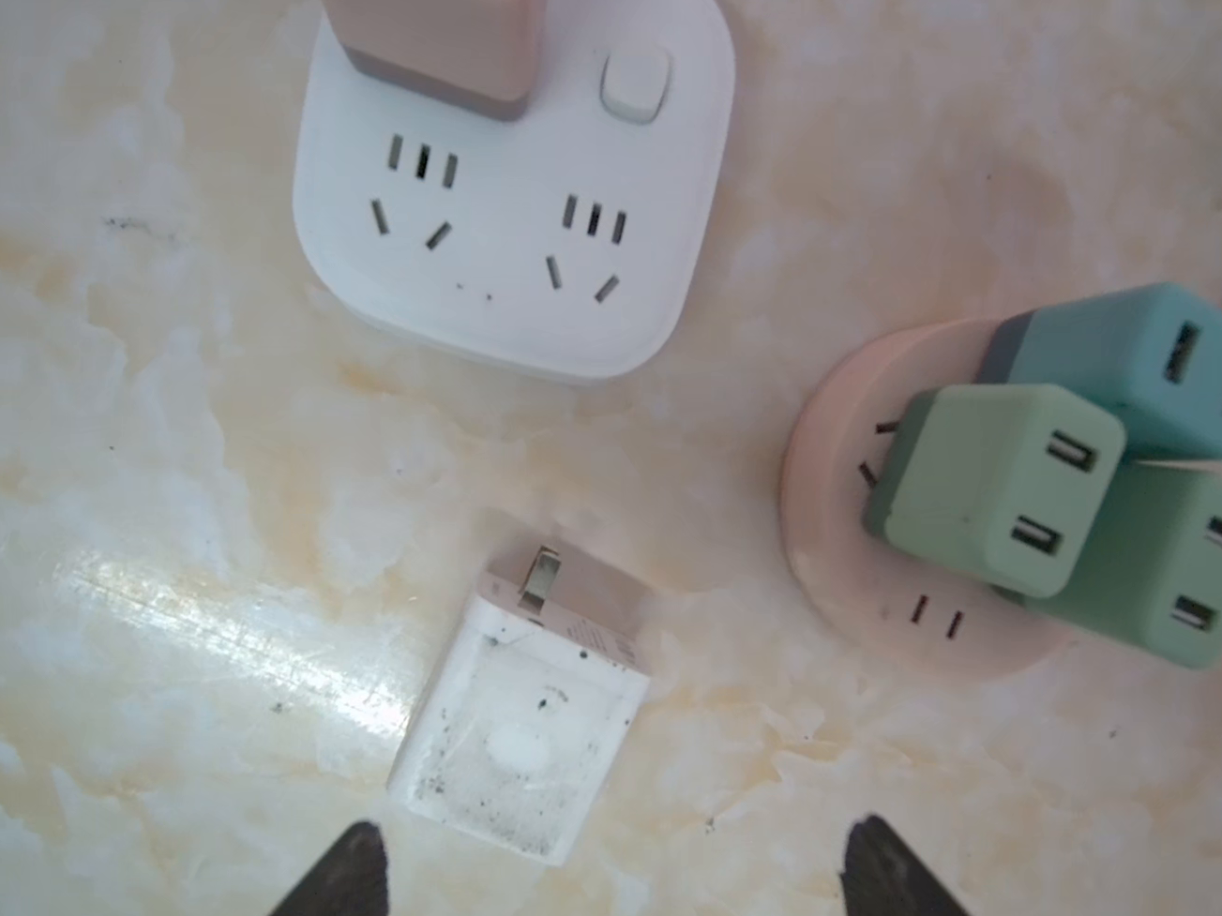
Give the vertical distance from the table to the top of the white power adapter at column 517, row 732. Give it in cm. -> 3.2
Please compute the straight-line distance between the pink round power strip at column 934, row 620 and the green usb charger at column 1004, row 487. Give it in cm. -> 6.2
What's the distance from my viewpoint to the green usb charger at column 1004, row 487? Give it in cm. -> 13.3
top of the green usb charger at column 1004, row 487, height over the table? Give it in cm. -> 7.5
